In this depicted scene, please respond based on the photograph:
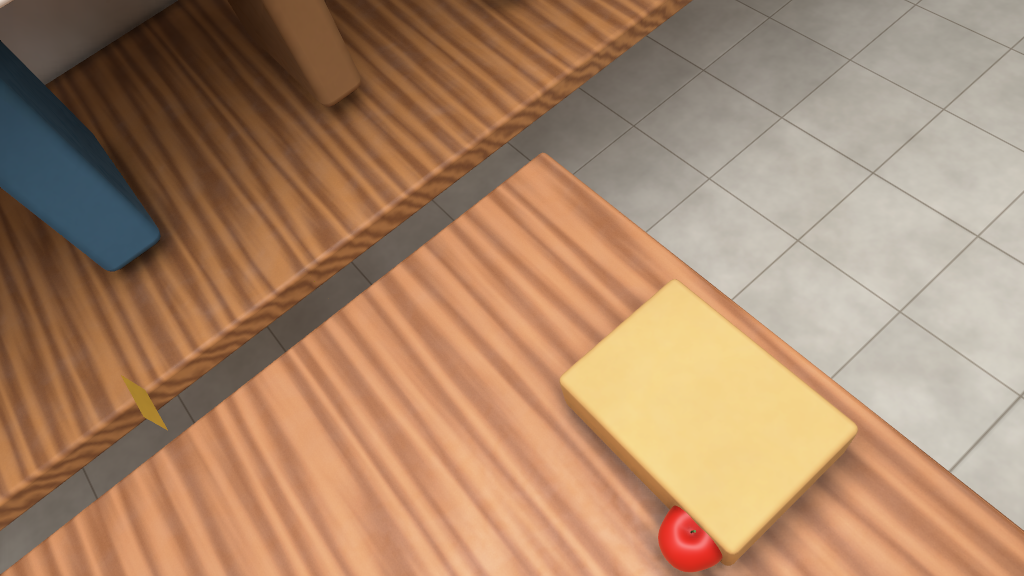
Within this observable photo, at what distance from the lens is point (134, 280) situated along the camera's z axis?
124.2cm

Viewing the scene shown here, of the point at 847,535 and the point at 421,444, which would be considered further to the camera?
the point at 421,444

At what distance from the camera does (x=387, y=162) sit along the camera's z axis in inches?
50.09

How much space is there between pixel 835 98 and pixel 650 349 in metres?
1.669

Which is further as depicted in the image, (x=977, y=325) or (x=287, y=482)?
(x=977, y=325)

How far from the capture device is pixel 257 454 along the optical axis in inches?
42.50

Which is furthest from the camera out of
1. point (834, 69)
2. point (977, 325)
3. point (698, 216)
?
point (834, 69)

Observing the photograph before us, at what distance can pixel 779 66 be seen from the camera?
2346mm

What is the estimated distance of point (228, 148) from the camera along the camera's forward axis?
1364mm

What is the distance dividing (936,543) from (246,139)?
1267 millimetres

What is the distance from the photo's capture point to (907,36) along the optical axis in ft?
7.582

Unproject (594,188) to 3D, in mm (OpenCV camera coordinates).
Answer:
(254, -307, 2236)

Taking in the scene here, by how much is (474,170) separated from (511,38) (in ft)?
3.275

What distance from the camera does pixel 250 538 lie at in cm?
101.6

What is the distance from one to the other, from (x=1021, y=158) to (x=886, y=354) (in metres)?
0.743

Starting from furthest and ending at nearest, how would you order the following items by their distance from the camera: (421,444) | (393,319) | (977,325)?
(977,325) → (393,319) → (421,444)

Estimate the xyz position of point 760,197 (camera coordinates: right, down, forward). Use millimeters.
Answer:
(723, -263, 2110)

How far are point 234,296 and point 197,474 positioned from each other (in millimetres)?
284

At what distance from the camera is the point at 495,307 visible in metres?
1.131

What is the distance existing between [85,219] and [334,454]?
1.759ft

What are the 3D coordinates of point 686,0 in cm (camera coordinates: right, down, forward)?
(33.7, -55.5, 140.0)

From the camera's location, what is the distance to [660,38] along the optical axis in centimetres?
250.6

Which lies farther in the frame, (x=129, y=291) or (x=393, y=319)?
(x=129, y=291)
